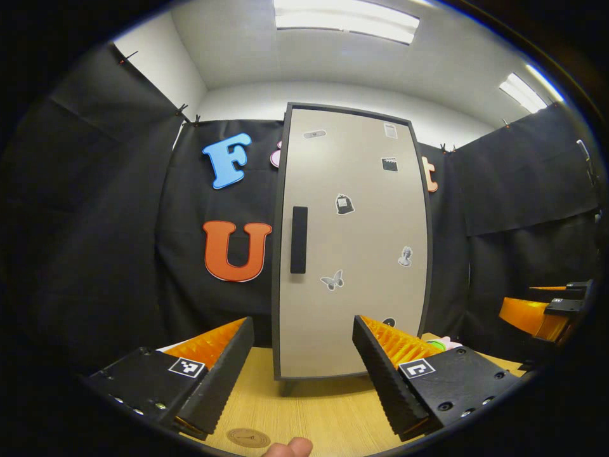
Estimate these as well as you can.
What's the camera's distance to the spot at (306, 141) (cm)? 45.4 cm
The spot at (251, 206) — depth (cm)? 91.1 cm
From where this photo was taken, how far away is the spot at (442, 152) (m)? 1.091 m
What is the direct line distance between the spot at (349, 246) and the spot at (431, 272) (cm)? 22.8 cm
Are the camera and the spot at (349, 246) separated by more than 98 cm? No
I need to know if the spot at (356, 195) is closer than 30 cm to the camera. No
